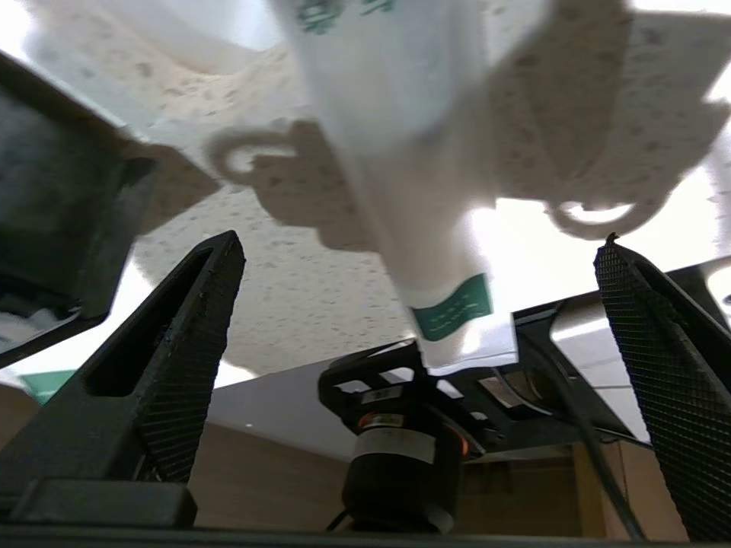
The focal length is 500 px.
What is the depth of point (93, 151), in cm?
11.8
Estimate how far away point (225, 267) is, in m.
0.112
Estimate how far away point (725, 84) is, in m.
0.103
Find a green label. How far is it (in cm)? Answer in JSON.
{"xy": [442, 318], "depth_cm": 17.0}
